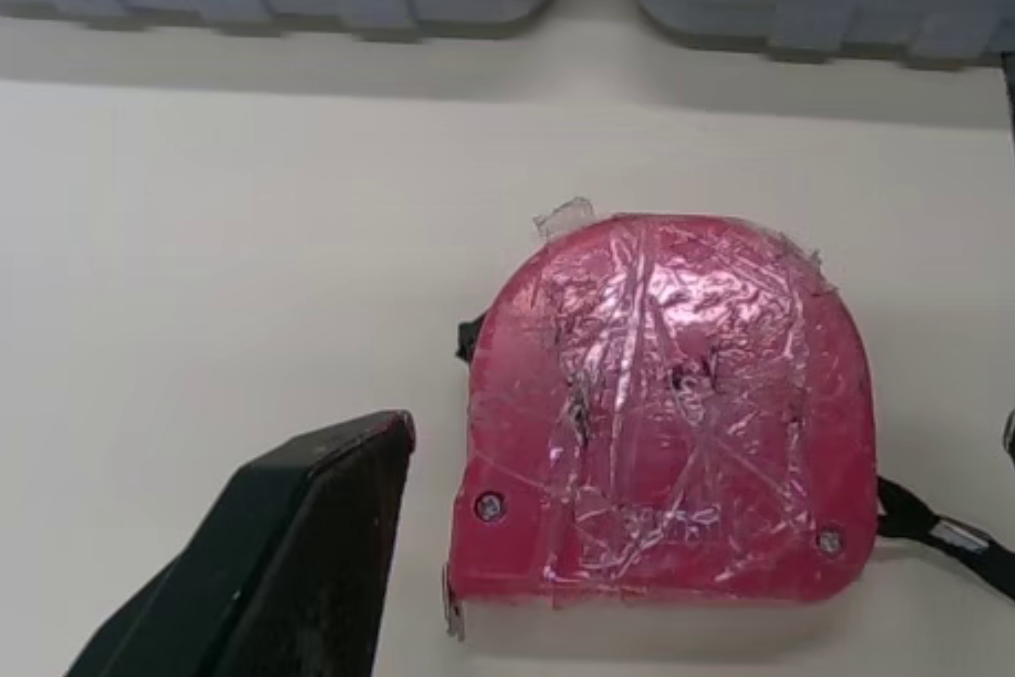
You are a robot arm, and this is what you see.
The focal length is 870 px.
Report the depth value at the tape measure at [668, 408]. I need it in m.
Maybe 0.121 meters.

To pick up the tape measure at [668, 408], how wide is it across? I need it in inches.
About 2.2 inches across.

